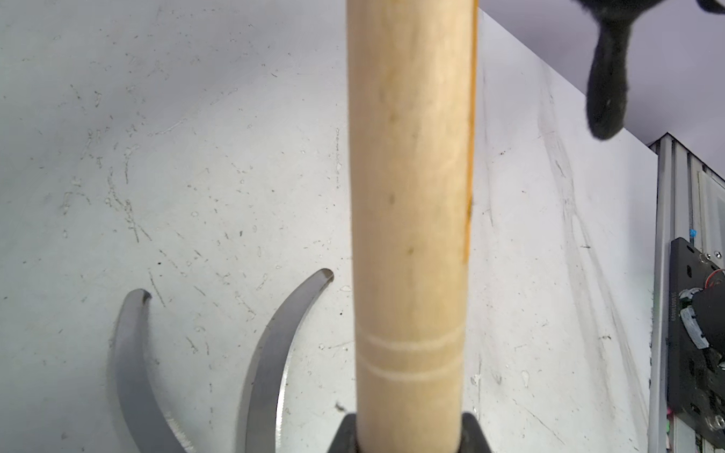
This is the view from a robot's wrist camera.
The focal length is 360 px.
the point at column 80, row 18 compared to the point at column 295, row 426, nearer ... the point at column 295, row 426
depth to the point at column 95, row 115 ... 0.241 m
the point at column 116, row 122 z-depth ... 0.242 m
the point at column 574, row 318 z-depth ... 0.276 m
distance from camera to the point at column 33, row 7 ... 0.264 m
depth to the point at column 16, row 264 ... 0.194 m
est. distance the point at column 295, row 426 to the point at column 16, row 264 ... 0.149 m
